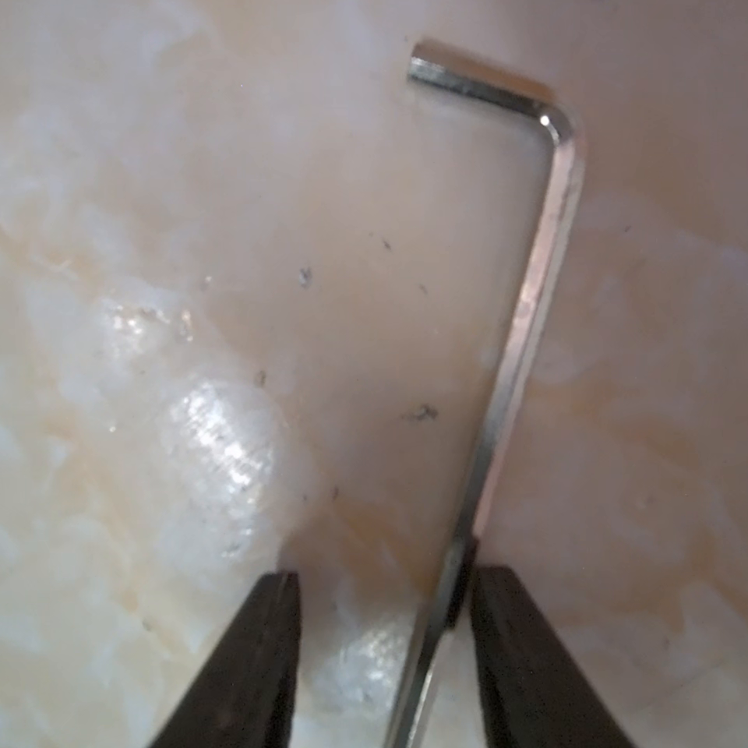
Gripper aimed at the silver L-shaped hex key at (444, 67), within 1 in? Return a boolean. False
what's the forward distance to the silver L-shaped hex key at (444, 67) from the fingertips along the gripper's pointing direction 3 cm.
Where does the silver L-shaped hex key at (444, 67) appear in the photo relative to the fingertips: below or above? Above.
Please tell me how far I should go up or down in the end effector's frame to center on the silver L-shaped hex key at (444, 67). 8 cm up.
